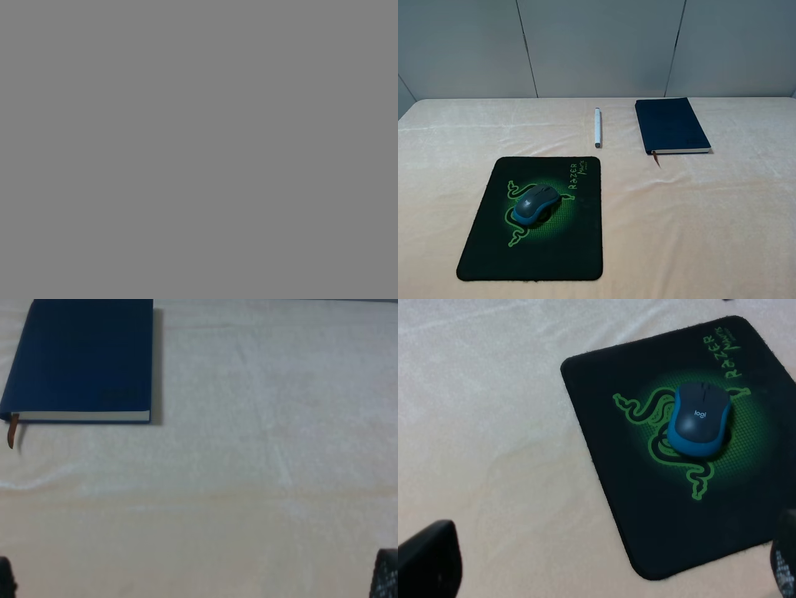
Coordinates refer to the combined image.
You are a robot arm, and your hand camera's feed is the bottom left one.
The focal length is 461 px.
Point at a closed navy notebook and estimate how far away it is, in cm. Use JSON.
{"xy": [81, 355], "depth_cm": 53.1}
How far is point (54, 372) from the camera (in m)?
0.512
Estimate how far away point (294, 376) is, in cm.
54.9
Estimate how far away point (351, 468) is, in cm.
46.3
